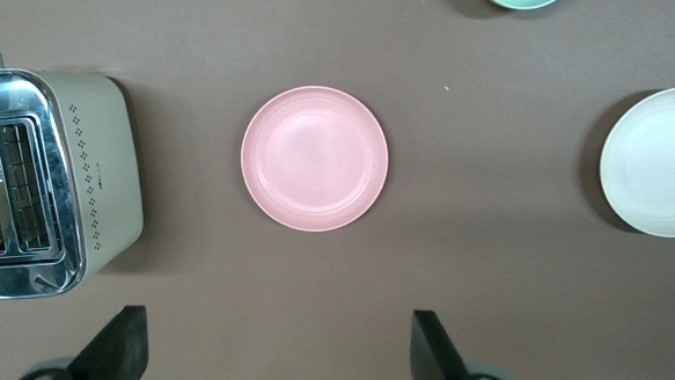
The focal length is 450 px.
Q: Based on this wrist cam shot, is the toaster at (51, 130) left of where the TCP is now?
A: Yes
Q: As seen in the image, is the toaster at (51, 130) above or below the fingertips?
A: Above
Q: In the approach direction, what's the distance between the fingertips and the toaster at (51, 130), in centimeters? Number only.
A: 30.8
